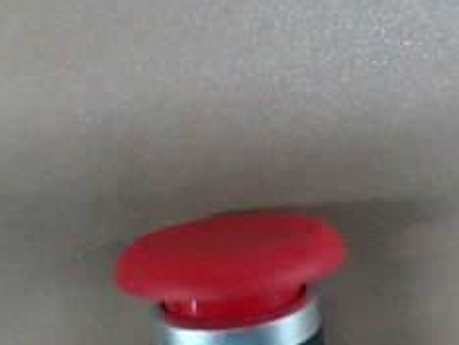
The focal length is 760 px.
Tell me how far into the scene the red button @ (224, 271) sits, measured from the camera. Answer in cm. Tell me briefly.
Around 12.6 cm.
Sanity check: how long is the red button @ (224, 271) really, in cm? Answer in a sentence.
That's around 3.8 cm.
